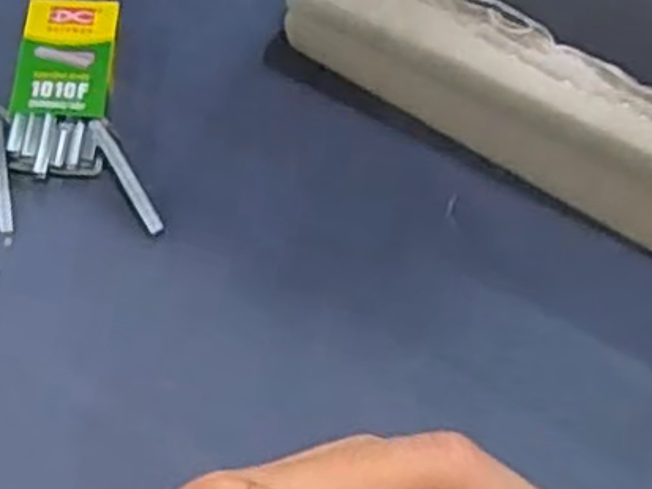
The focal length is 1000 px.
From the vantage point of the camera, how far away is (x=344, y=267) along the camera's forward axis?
0.750m

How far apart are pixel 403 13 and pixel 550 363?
0.866 feet

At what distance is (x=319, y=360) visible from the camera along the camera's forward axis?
2.374ft

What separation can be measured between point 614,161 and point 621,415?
175 millimetres

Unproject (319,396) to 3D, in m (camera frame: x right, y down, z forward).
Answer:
(-0.006, 0.107, 0.714)

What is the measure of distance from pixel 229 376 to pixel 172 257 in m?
0.099

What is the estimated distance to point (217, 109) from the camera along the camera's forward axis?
79.8 cm

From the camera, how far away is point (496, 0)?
2.292 feet

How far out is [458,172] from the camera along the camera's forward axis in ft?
2.556

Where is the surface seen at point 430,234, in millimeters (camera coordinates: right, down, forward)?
(77, -8, 759)

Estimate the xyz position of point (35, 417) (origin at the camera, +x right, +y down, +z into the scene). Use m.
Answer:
(-0.208, 0.123, 0.702)

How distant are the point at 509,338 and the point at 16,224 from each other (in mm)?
374

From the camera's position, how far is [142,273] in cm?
73.9

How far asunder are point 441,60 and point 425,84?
3.7cm

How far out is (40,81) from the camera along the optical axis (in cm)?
76.2

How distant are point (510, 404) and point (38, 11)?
47.6cm

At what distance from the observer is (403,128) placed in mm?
799

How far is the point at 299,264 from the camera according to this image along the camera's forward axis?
749 mm
